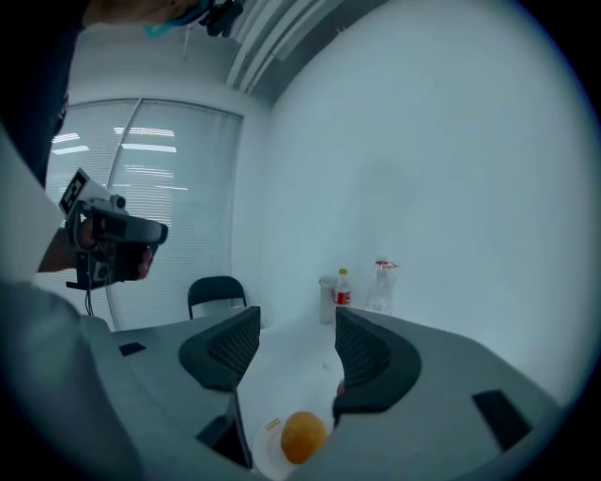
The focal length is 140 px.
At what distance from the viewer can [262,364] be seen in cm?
33.4

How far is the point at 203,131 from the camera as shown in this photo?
0.994m

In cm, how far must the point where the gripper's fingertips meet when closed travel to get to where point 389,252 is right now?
45.4

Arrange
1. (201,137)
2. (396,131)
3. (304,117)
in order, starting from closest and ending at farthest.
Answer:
1. (396,131)
2. (304,117)
3. (201,137)

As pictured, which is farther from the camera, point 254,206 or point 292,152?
point 254,206

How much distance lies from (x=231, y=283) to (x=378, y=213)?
122.9 centimetres

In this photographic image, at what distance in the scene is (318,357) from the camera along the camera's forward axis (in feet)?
1.219

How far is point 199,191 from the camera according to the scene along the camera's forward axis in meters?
1.038

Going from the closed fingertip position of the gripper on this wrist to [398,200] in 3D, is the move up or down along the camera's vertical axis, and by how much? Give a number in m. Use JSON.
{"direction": "up", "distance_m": 0.181}

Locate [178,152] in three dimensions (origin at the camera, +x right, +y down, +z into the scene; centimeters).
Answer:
(-106.6, -75.3, 89.6)

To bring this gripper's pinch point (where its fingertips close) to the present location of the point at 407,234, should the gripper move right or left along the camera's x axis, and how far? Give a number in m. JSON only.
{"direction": "right", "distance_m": 0.347}

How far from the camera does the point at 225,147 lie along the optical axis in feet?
3.733

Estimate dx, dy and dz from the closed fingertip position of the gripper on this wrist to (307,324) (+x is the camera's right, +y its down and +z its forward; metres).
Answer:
(0.036, 0.325, 0.462)

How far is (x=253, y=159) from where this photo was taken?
4.198ft

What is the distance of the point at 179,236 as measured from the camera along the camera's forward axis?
0.956m

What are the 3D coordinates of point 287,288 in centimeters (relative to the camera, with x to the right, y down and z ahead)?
(-8.8, 33.6, 91.5)

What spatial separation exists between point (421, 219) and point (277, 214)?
2.933ft

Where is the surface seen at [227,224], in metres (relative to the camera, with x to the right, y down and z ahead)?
(-0.661, -0.124, 1.195)

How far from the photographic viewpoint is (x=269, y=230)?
1.146 metres

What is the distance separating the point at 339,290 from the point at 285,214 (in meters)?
0.639

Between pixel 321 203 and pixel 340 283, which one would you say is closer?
pixel 340 283

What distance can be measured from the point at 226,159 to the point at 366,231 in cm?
135.9

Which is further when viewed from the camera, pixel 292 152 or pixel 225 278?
pixel 225 278

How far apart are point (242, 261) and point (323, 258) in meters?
0.858

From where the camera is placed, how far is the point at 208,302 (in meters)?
0.981

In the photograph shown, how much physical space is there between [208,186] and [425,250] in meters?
1.482

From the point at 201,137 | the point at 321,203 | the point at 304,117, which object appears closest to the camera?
the point at 321,203
